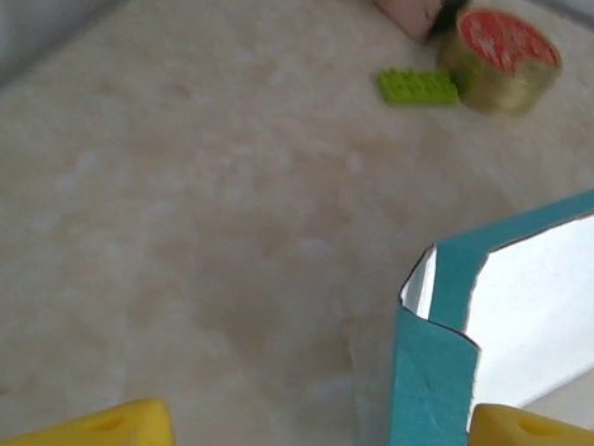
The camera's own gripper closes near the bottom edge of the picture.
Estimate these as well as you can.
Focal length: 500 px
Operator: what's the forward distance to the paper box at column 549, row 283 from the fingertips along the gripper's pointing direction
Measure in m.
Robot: 0.108 m
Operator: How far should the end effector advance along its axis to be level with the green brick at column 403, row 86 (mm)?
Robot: 336 mm
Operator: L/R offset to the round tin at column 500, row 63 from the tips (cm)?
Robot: Right: 14.3 cm
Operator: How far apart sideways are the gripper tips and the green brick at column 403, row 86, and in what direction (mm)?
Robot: Right: 64 mm
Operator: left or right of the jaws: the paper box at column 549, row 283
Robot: Right
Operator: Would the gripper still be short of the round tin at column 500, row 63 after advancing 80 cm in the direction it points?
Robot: Nope
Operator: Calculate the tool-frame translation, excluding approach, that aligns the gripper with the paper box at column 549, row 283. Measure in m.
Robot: Right: 0.094 m, down: 0.031 m
